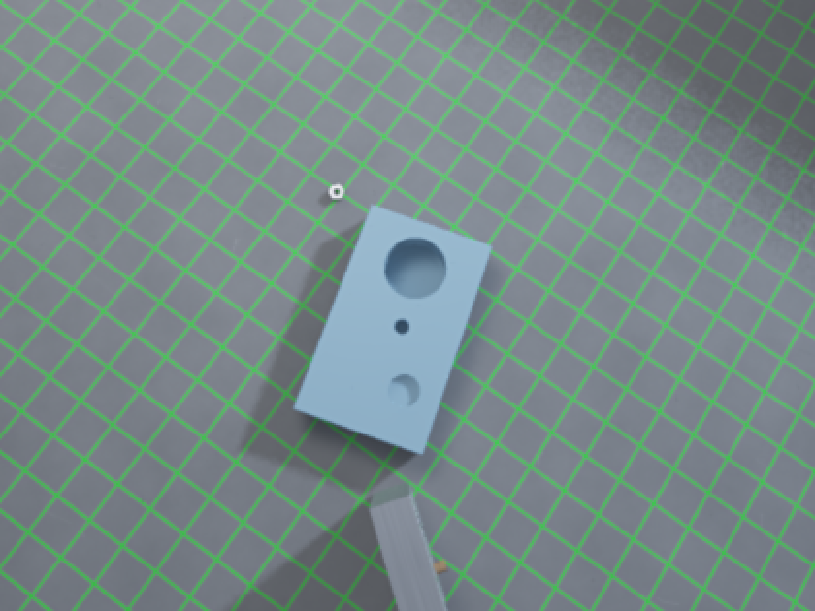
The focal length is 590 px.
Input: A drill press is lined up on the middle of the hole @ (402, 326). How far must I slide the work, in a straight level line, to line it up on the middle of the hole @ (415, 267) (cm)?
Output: approximately 4.3 centimetres
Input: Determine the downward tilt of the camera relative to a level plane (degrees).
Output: approximately 81°
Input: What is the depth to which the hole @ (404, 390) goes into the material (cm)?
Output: approximately 0.4 centimetres
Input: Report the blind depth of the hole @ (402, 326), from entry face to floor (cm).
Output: approximately 1.0 centimetres
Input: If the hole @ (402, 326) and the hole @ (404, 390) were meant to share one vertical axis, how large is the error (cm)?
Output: approximately 4.4 centimetres
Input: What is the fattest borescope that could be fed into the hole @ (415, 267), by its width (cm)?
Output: approximately 4.5 centimetres
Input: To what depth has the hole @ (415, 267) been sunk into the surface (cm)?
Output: approximately 2.1 centimetres
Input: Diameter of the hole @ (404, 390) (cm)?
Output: approximately 2.2 centimetres
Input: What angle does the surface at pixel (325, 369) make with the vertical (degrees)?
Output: approximately 90°
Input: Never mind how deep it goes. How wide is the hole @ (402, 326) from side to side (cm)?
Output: approximately 1.1 centimetres
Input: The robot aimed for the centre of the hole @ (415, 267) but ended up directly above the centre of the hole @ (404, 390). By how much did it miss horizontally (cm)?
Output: approximately 8.6 centimetres
